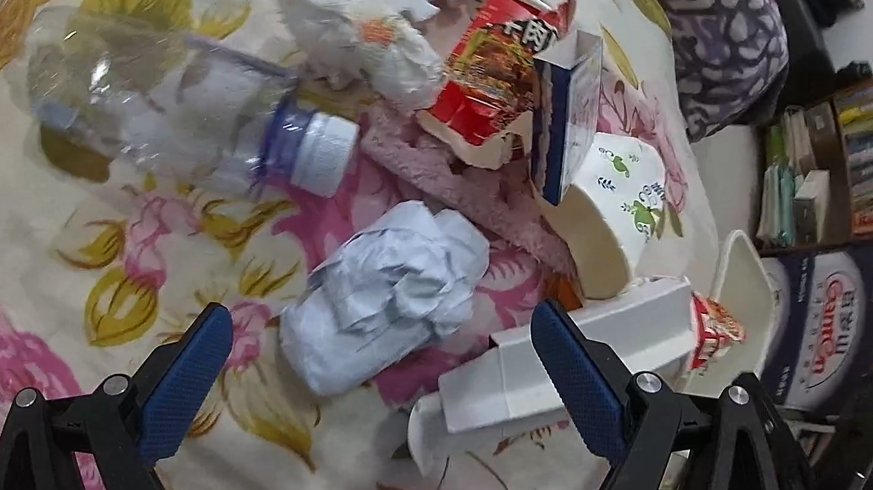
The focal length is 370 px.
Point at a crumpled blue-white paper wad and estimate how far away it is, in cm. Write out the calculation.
Position in the image: (390, 281)
Opposite edges: (345, 242), (420, 348)
Span in the image = sqrt((420 - 345)^2 + (348 - 242)^2) = 130 px
True span: about 5.0 cm
Distance from the camera = focal length * true span / span in the image = 370 * 5.0 / 130 = 14.2 cm
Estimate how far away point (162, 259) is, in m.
0.15
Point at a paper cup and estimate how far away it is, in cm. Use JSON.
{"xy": [614, 215], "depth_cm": 15.1}
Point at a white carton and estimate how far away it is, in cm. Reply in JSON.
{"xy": [505, 387], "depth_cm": 13.2}
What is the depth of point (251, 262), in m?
0.16
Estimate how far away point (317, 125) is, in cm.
13.3
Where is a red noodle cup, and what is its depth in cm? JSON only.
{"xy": [487, 82], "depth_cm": 14.7}
